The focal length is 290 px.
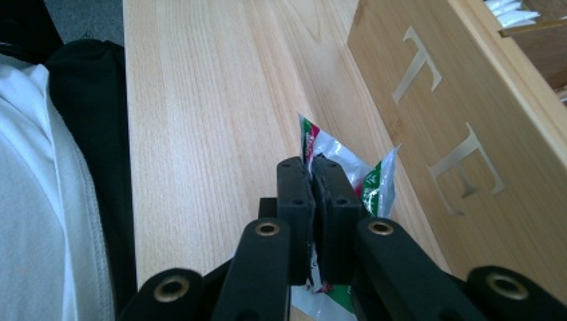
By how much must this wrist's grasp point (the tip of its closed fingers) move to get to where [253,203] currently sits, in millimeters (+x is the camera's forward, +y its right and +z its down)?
(35, -24, 15)

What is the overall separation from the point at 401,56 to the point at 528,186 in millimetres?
79

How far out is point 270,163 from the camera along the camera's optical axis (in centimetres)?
15.7

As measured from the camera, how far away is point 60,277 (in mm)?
143

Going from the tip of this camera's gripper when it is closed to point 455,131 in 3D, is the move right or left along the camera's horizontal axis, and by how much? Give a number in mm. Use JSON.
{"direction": "right", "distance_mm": 60}

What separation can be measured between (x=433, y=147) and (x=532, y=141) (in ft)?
0.15

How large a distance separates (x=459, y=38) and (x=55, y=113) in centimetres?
22.8

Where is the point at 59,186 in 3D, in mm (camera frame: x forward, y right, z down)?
(154, -119, 14)

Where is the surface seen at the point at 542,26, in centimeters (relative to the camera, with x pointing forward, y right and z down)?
(10.0, 8.9, -4.6)

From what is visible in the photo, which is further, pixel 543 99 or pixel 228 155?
pixel 228 155

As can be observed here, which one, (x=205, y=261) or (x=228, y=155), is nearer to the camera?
(x=205, y=261)

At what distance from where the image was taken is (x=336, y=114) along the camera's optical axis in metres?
0.17

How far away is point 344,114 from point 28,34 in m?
0.32

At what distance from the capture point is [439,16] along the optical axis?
111 mm

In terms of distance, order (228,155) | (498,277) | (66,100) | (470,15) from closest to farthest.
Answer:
(498,277)
(470,15)
(228,155)
(66,100)

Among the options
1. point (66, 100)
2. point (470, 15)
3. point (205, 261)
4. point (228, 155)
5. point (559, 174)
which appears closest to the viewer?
point (559, 174)

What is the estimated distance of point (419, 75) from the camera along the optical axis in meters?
0.13

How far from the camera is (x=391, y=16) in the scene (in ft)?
0.47

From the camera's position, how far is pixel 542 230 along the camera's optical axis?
89 mm

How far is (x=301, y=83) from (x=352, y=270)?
12.8 cm

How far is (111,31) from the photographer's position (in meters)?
1.01

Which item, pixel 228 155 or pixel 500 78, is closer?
pixel 500 78

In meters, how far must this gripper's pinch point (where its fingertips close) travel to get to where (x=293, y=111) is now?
0.07

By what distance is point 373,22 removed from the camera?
0.521 ft

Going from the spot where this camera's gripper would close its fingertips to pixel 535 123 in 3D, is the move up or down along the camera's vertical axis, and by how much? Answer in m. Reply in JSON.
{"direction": "up", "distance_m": 0.017}

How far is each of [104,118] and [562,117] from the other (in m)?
0.25

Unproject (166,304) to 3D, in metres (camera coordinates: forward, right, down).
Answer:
(0.050, -0.020, 0.025)
